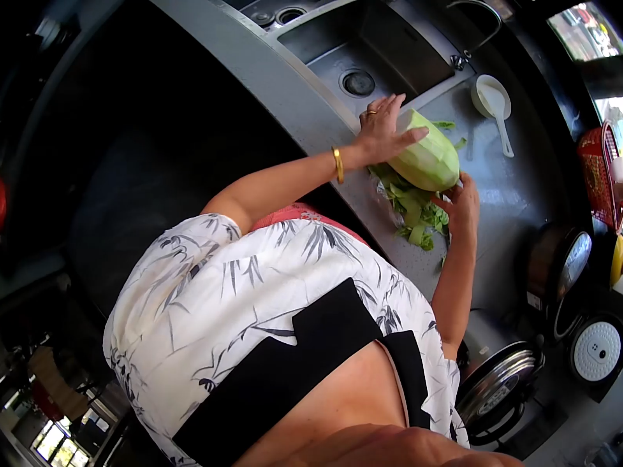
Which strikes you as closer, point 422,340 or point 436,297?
point 422,340

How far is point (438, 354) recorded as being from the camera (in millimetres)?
220

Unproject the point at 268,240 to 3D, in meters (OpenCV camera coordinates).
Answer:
(-0.039, 0.007, 0.221)

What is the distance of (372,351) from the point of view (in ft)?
0.59

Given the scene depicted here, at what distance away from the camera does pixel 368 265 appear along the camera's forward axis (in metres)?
0.24

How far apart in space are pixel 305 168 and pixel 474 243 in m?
0.29

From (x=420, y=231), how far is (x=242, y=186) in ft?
1.19

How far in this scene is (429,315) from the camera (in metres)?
0.26

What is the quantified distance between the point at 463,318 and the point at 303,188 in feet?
1.11

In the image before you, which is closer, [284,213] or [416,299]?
[416,299]

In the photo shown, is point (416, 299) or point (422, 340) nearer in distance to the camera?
point (422, 340)

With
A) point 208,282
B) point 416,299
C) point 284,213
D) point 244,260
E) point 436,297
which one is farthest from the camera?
point 284,213

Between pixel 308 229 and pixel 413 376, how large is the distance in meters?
0.18

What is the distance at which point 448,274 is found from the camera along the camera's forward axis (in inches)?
14.00

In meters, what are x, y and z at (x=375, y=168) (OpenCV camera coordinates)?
(0.128, -0.134, 0.467)

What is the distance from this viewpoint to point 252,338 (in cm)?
14.6

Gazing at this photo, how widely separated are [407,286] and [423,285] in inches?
11.15

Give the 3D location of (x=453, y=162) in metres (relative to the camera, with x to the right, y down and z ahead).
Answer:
(0.247, -0.129, 0.357)

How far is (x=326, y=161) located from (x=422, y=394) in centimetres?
30.7

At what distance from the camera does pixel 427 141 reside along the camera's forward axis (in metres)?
0.35

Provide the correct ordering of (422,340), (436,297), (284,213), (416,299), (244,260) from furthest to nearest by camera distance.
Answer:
(284,213), (436,297), (416,299), (422,340), (244,260)

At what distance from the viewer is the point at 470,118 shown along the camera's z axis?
1.450 feet

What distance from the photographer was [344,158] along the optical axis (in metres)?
0.33
